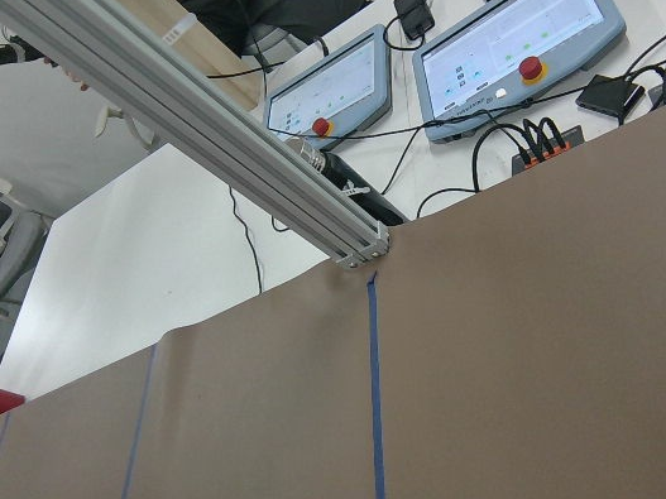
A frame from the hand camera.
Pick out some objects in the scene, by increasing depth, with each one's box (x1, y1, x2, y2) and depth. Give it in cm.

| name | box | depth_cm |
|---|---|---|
| black cylinder | [321, 152, 407, 226] | 67.0 |
| black power adapter | [576, 75, 645, 124] | 70.4 |
| red plastic object | [518, 56, 543, 81] | 75.4 |
| red plastic object | [312, 117, 331, 138] | 99.2 |
| red plastic object | [0, 389, 25, 414] | 120.0 |

